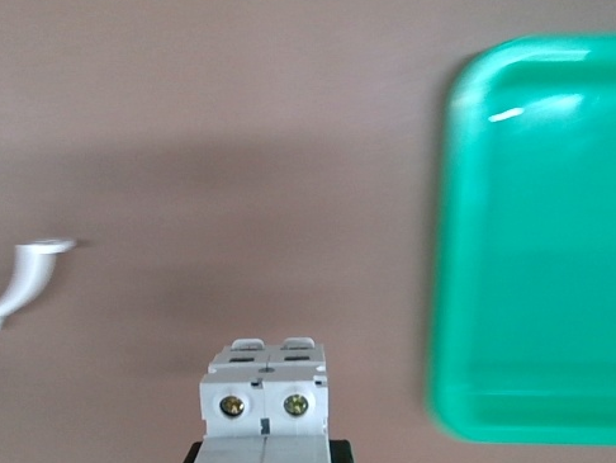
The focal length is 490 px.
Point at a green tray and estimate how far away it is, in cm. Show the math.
Pixel: (568, 324)
Edges: (566, 37), (566, 443)
Span in the image = 443 − 37 = 406 px
Physical span ≈ 26.4 cm
Distance from the camera = focal length × physical span ÷ span in the image = 490 × 26.4 ÷ 406 = 31.9 cm
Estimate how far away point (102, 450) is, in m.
0.40
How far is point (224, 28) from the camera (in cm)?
30.1
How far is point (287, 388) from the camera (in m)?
0.14
